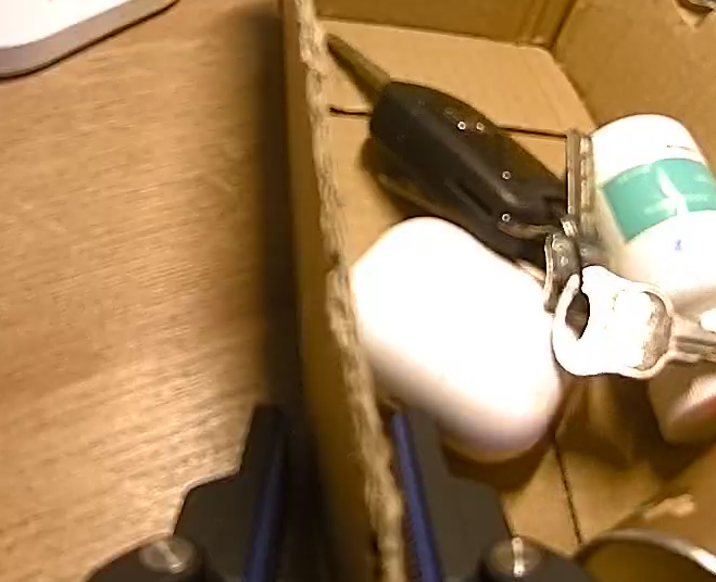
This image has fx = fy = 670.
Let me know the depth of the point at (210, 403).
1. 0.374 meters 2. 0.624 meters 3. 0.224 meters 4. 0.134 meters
4
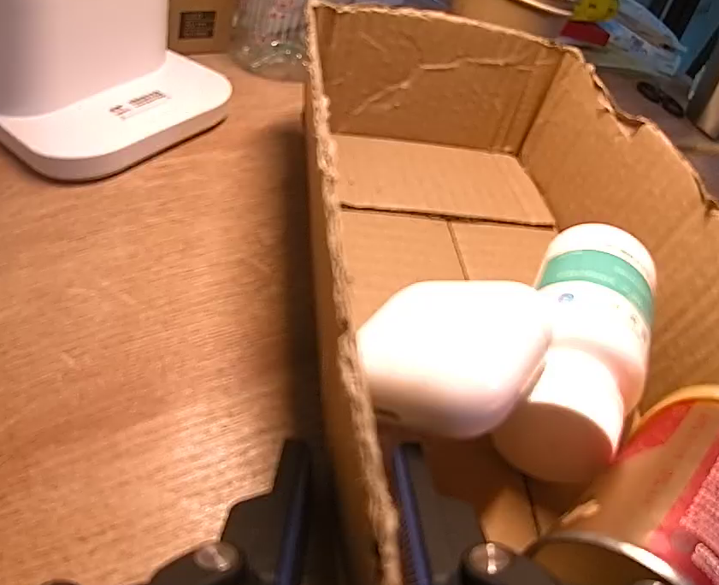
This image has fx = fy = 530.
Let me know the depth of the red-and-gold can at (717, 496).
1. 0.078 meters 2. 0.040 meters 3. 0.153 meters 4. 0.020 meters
1
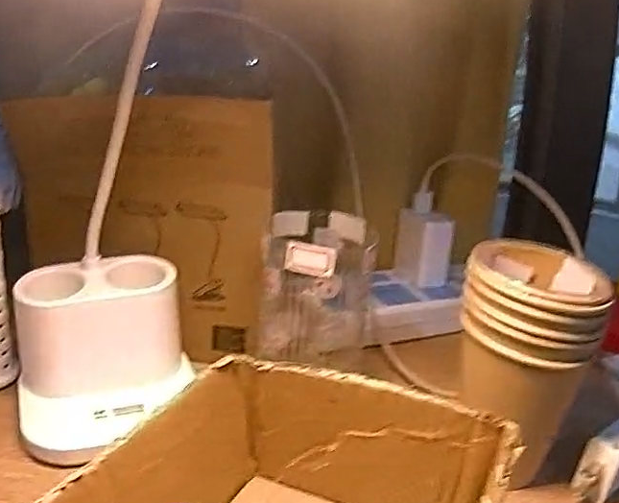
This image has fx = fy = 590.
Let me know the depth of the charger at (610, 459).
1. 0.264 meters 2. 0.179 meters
1
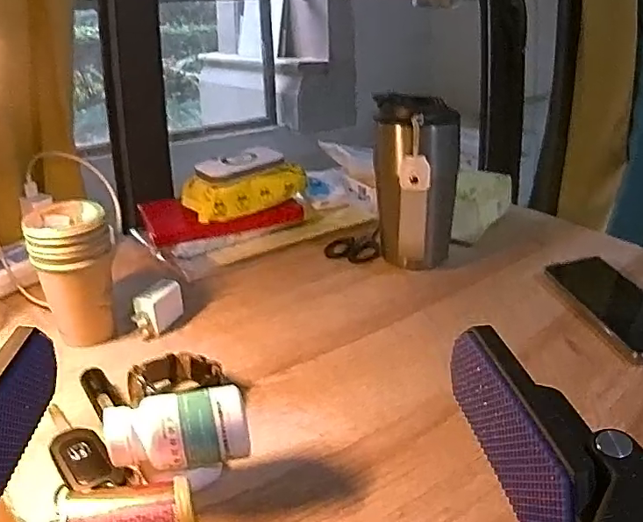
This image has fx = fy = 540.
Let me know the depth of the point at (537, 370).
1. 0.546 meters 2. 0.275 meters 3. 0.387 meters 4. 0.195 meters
3
